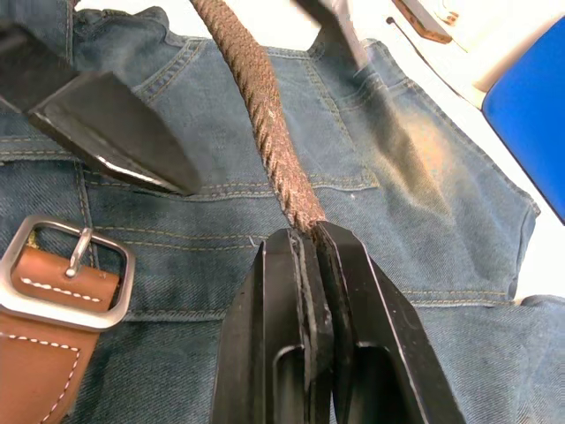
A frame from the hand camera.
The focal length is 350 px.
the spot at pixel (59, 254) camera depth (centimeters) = 12
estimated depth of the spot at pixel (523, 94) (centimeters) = 43
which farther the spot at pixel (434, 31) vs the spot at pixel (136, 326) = spot at pixel (434, 31)
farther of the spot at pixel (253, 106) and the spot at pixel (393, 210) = spot at pixel (393, 210)
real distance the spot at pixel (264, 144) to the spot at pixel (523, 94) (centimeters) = 47
